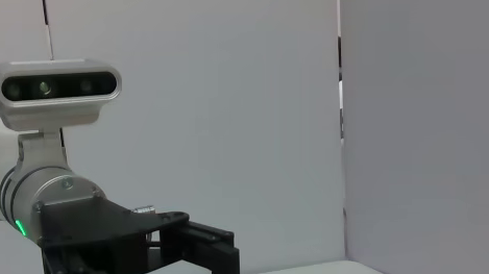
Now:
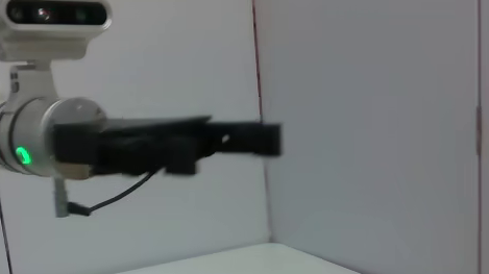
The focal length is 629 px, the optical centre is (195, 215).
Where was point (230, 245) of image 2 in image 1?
[303, 261]
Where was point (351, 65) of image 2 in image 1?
[445, 76]
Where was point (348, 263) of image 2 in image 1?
out of view
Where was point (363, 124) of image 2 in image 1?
[455, 140]
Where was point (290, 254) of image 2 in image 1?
out of view
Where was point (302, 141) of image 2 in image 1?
[386, 155]
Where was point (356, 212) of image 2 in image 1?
[442, 234]
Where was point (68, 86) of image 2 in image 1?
[142, 93]
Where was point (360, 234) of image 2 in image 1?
[446, 259]
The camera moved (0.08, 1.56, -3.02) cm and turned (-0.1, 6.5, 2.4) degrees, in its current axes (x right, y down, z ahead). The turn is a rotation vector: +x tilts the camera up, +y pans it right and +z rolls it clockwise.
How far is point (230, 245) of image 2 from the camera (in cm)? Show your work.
Match in image 1: (303, 261)
Lens distortion: small
Without the rotation = (303, 261) rotated by (0.1, -6.5, -2.4) degrees = (232, 256)
Parallax in y = 256 − 245 = 11 px
Pixels from centre = 256 − 215 = 41 px
Depth = (focal length × move down − pixels from centre × move ahead) ÷ parallax = (629 × 1.56 − 41 × (-3.02)) ÷ 11 = (981.24 − (-123.82)) ÷ 11 = 1105.06 ÷ 11 = 100.5 cm
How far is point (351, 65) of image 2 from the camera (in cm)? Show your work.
Match in image 1: (445, 76)
Lens distortion: small
Without the rotation = (445, 76) rotated by (0.1, -6.5, -2.4) degrees = (360, 71)
Parallax in x = 360 − 351 = 9 px, too small to triangulate
Estimated depth ≈ 76.8 cm
